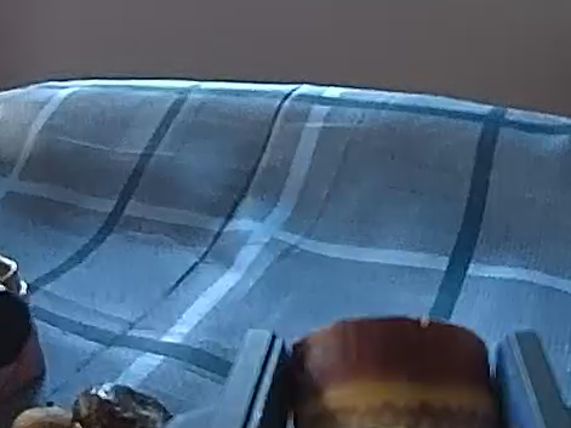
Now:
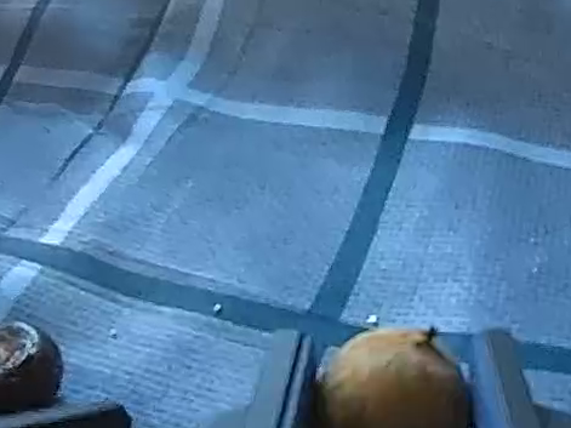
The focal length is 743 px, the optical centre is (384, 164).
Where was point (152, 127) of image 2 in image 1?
[252, 259]
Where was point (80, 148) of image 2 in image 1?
[189, 272]
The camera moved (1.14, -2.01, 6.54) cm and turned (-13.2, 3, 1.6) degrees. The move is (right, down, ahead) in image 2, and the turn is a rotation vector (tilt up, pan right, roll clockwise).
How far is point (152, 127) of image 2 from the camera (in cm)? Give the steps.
In image 1: (252, 259)
Lens distortion: too large to triangulate
Depth ≈ 30.1 cm
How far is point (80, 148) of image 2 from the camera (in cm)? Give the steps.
In image 1: (189, 272)
Lens distortion: too large to triangulate
Depth ≈ 30.2 cm
